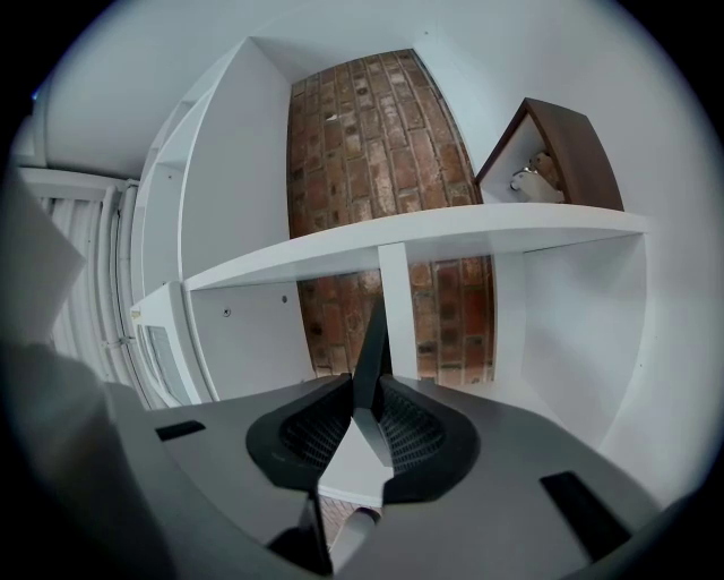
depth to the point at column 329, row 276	42.9 cm
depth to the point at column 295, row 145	41.7 cm
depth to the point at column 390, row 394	8.8 cm
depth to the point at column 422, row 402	6.8 cm
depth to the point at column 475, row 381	36.6 cm
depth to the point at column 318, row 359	46.6 cm
